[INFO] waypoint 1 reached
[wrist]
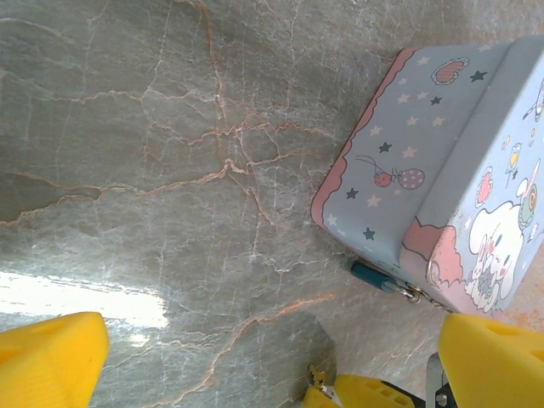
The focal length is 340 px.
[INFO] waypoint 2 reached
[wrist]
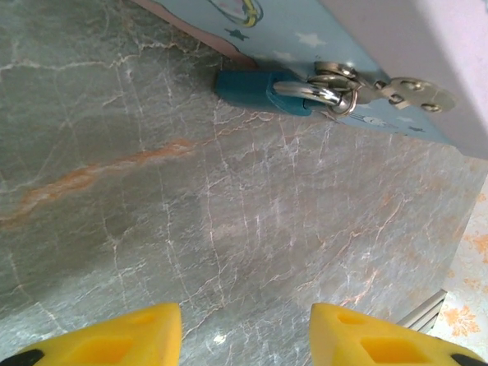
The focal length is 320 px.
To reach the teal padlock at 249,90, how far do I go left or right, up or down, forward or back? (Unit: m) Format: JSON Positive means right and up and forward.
{"right_m": 0.001, "up_m": 0.059, "forward_m": 0.035}
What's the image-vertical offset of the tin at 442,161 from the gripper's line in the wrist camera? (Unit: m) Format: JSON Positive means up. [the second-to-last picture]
{"up_m": 0.023}
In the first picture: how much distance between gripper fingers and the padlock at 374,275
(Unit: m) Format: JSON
{"result_m": 0.151}
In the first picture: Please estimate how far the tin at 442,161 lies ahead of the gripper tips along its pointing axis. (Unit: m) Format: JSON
{"result_m": 0.078}
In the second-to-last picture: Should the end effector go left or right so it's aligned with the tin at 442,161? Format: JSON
{"result": "right"}
